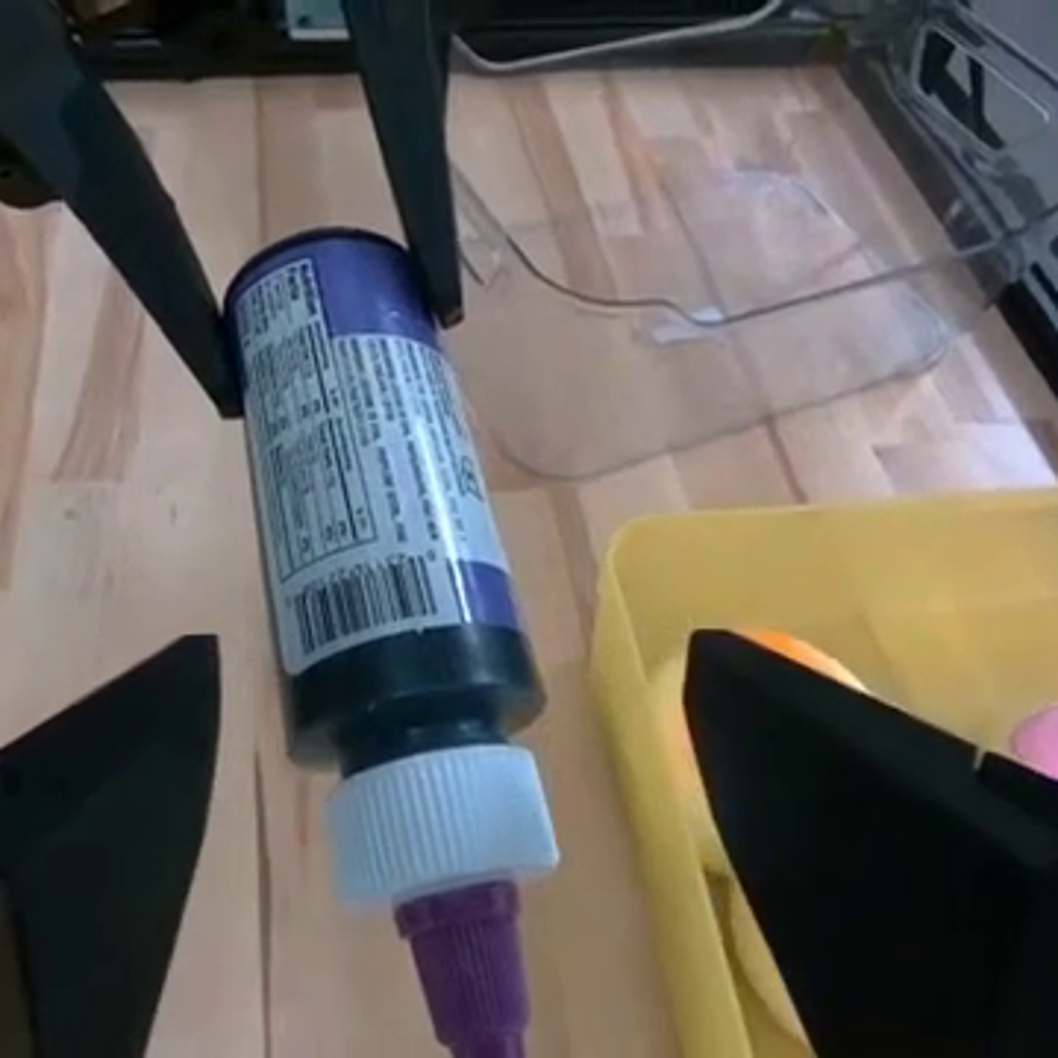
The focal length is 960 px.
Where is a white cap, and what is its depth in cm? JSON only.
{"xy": [439, 824], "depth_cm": 10.5}
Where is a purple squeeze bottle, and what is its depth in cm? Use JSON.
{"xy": [407, 659], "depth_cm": 11.0}
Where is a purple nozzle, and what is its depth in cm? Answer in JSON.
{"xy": [459, 930], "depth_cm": 10.5}
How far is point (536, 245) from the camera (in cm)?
47.1
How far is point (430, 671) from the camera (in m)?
0.110
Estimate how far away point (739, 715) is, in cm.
9.3
